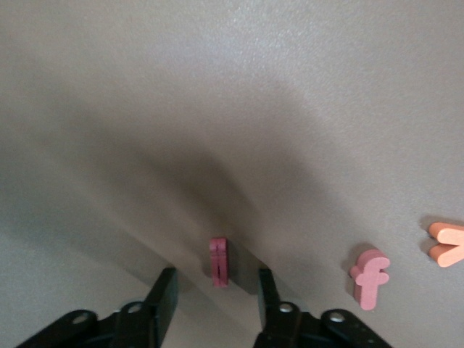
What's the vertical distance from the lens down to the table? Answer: roughly 5.1 in
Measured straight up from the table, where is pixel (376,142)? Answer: roughly 0.0 in
